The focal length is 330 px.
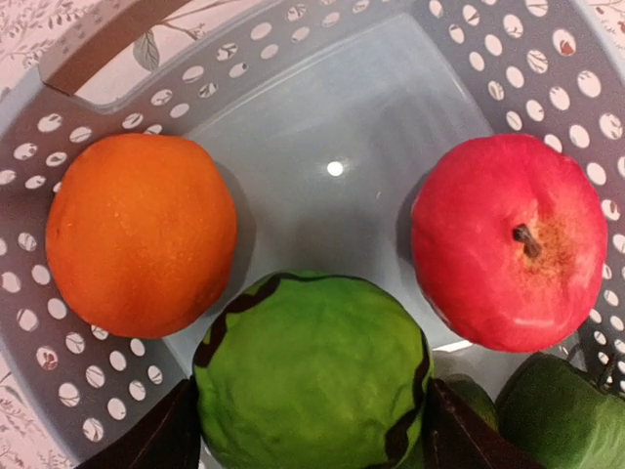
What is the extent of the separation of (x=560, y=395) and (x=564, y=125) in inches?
4.35

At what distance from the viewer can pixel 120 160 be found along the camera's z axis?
8.9 cm

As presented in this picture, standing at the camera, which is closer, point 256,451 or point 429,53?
point 256,451

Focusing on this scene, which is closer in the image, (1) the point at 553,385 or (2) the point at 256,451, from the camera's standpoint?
(2) the point at 256,451

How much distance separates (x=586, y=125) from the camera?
0.08 metres

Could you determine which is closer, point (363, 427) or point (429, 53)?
point (363, 427)

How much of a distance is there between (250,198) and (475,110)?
113 mm

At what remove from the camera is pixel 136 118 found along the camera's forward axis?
111 mm

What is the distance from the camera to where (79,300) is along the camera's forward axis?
8.7cm

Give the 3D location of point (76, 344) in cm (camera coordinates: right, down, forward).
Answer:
(-8.9, 4.3, 10.0)

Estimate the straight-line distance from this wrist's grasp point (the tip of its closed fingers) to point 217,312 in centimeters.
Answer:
7.0

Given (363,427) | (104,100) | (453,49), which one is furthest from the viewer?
(453,49)

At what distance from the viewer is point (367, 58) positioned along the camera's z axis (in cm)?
13.9

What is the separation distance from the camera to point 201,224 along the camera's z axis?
9.6cm

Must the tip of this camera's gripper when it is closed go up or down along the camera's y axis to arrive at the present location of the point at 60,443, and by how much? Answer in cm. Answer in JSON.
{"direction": "down", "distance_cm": 1.7}

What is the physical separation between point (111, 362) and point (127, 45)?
0.12 metres

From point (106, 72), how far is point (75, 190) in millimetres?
38

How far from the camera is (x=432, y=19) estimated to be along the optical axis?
12.4 centimetres

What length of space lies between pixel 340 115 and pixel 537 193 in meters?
0.09

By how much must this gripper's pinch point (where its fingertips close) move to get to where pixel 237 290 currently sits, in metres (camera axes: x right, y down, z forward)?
(-0.033, -0.024, 0.054)

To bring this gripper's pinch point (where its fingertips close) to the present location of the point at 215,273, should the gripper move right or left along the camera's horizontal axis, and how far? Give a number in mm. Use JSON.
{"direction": "left", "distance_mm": 31}

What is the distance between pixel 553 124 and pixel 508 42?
0.112 feet

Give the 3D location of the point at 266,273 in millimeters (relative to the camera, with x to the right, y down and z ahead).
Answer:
(-19, 19, 147)

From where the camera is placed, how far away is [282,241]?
0.15m

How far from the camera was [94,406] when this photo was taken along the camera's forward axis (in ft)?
0.30

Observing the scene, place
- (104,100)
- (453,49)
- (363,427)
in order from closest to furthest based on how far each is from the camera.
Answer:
(363,427), (104,100), (453,49)

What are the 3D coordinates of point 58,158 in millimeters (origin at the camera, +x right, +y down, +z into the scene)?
(-93, -27, 98)
